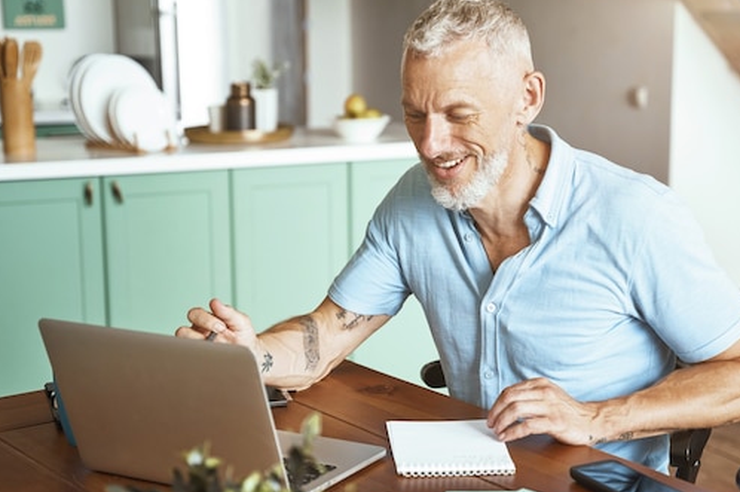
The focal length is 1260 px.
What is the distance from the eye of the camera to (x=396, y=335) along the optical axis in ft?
13.6

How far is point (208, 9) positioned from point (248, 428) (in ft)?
17.5

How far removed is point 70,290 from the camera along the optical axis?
3.74m

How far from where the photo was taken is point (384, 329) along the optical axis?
408cm

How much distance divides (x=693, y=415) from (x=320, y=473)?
0.61m

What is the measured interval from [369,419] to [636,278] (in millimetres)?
489

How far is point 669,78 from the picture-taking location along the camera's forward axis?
567 centimetres

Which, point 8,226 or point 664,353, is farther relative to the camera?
point 8,226

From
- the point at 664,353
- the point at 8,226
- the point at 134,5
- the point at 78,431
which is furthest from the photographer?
the point at 134,5

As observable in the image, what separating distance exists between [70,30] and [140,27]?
0.40m

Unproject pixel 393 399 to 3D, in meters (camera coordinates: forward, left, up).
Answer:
(2.08, -0.04, -0.25)

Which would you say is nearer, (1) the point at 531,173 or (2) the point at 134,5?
(1) the point at 531,173

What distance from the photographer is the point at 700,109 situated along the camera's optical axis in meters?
5.78

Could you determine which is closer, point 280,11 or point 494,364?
point 494,364

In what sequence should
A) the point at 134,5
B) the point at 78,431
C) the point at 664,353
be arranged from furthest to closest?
the point at 134,5 > the point at 664,353 > the point at 78,431

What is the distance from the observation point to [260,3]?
6.99m

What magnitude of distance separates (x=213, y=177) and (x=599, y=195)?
2011 millimetres

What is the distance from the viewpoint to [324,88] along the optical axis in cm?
751

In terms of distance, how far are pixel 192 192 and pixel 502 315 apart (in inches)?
75.7

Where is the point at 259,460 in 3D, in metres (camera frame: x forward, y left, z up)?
(1.55, 0.14, -0.26)

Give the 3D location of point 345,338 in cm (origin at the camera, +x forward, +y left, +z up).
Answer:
(230, 4, -17)

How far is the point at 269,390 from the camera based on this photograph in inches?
84.0

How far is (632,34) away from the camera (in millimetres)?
5794
